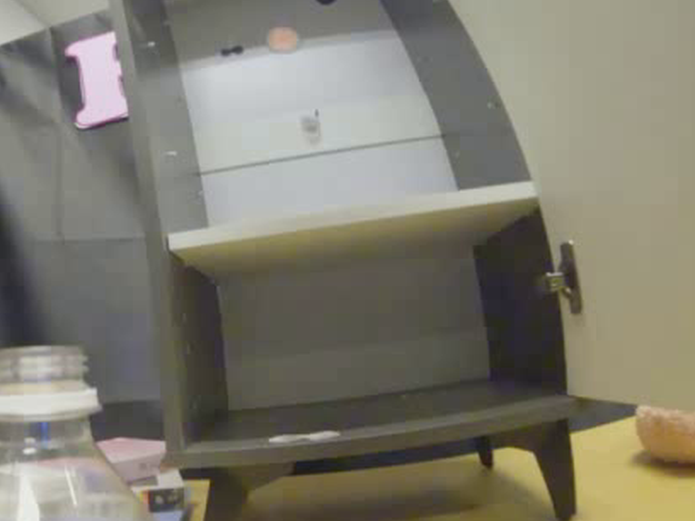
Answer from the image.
depth reading for pixel (46,494) (mm) = 98
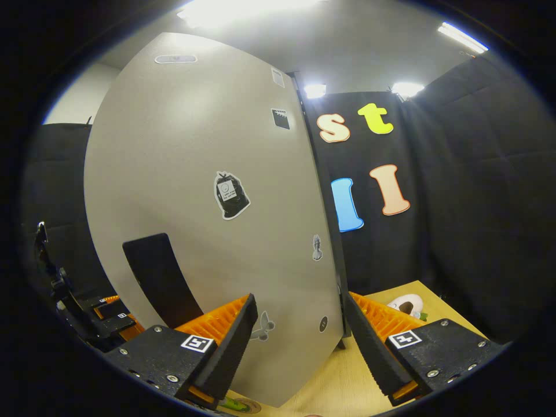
depth reading for pixel (351,167) (mm) = 934
